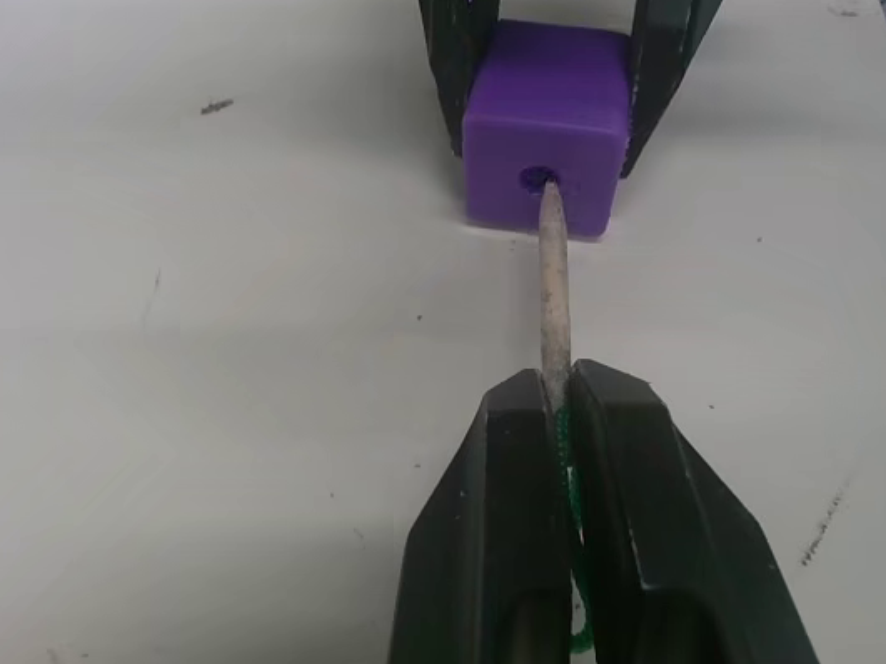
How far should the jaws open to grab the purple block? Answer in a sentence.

The purple block is roughly 2.8 centimetres across.

